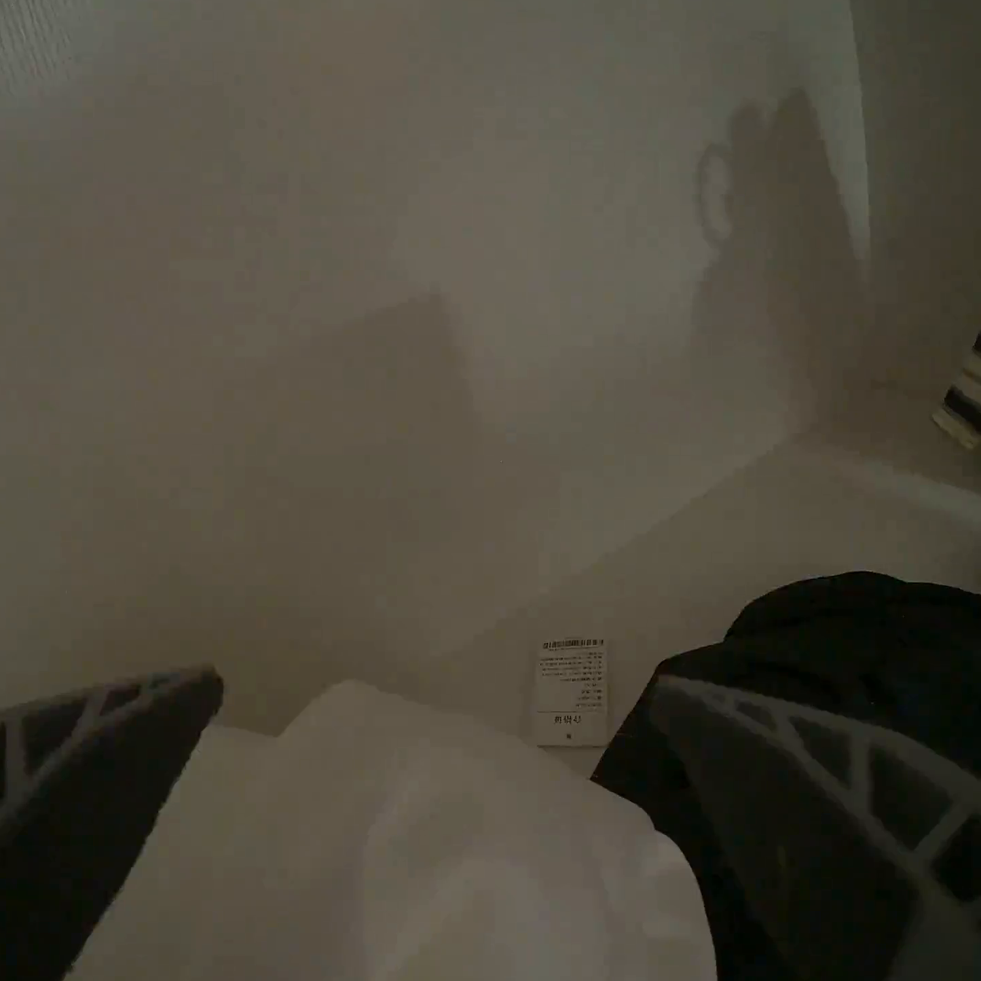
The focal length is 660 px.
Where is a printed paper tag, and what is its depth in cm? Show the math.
Pixel: (570, 692)
Edges: (532, 693), (606, 691)
Size in pixels = sqrt((606 - 532)^2 + (693 - 691)^2) = 74 px
Actual size: about 5.2 cm
Depth = focal length * actual size / size in pixels = 660 * 5.2 / 74 = 46.4 cm
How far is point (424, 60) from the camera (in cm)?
36.5
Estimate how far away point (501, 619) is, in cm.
53.3
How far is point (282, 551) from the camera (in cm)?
42.3
